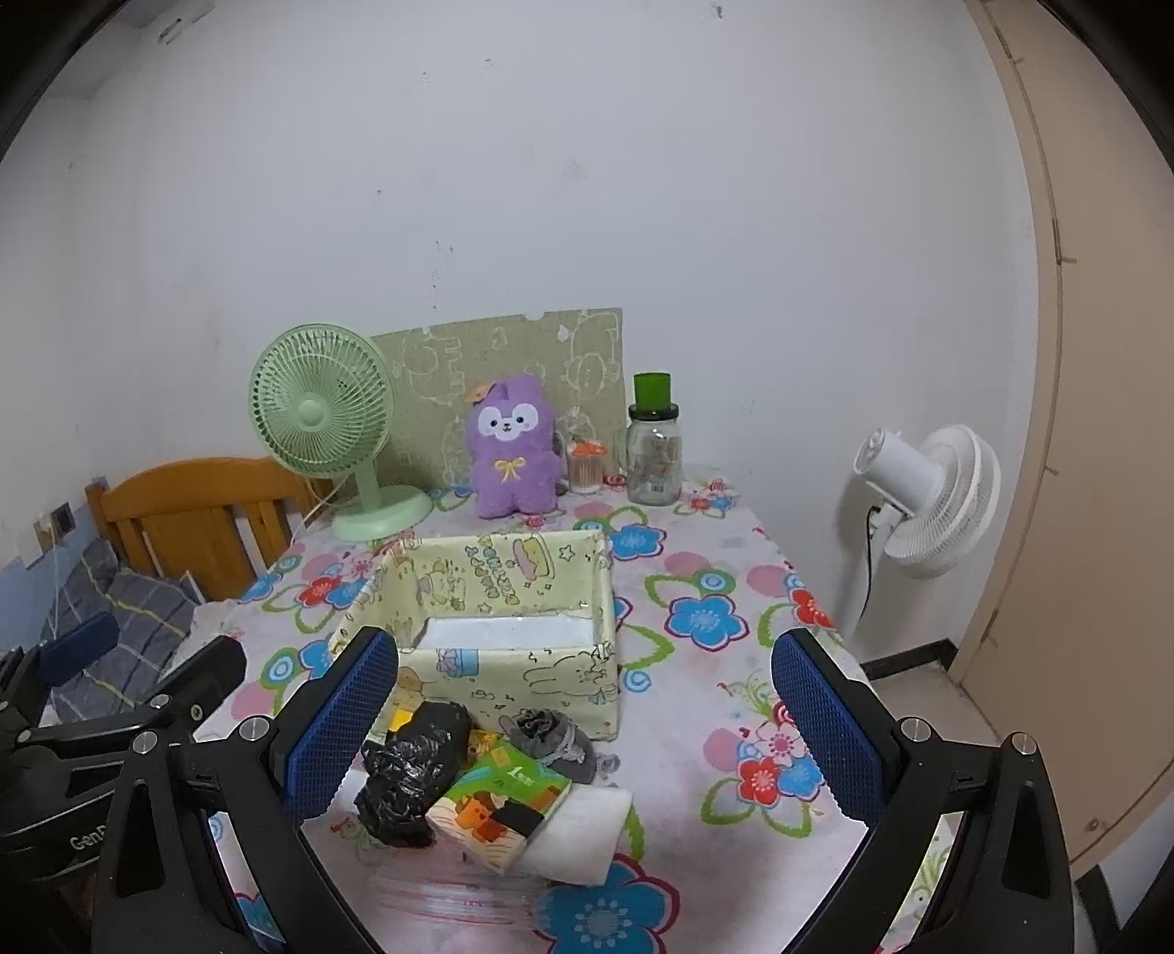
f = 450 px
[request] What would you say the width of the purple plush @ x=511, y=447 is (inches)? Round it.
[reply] approx. 6 inches
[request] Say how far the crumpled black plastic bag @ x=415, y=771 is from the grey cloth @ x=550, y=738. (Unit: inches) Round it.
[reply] approx. 3 inches
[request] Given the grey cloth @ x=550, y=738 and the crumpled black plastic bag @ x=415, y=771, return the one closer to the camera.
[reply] the crumpled black plastic bag
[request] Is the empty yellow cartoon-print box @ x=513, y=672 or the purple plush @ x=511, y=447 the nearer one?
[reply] the empty yellow cartoon-print box
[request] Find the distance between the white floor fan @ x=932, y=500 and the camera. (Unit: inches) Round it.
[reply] approx. 23 inches
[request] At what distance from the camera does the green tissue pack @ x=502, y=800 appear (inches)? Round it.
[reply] approx. 8 inches
